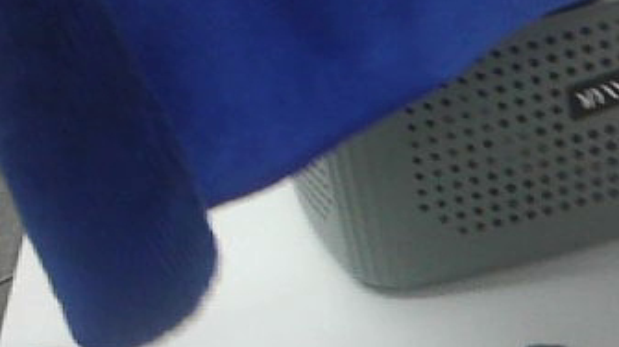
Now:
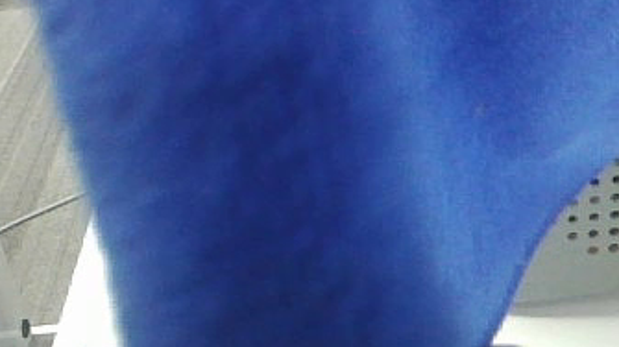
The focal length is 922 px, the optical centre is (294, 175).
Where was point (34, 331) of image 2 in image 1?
out of view
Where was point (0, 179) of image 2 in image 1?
out of view
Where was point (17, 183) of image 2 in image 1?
out of view
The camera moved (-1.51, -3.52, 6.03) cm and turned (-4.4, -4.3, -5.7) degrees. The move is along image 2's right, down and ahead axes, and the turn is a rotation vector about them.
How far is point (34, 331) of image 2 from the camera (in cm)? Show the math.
In image 1: out of view, so can't triangulate
Estimated depth ≈ 175.0 cm
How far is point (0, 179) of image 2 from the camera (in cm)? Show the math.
In image 1: out of view, so can't triangulate
Estimated depth ≈ 233.9 cm
